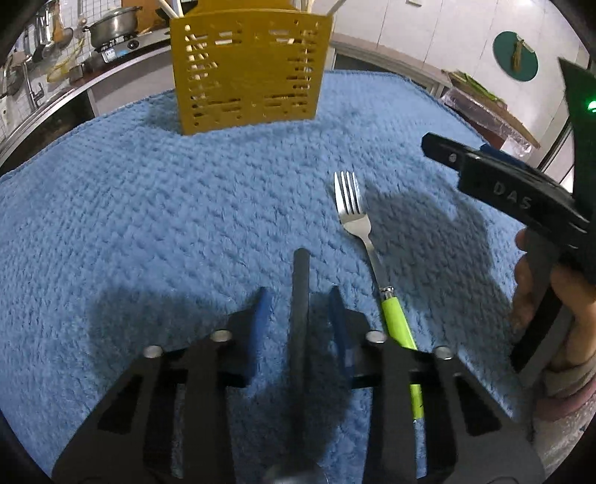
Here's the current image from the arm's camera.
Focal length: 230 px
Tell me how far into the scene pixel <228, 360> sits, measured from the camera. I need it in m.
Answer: Maybe 0.068 meters.
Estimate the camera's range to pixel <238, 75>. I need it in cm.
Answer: That's 17.0 centimeters.
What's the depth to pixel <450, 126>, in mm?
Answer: That's 330 millimeters.
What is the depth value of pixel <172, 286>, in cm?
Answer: Estimated at 12.0 centimeters.
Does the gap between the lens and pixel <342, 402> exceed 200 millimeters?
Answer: No
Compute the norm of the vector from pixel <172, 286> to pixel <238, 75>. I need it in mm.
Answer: roughly 188 millimeters
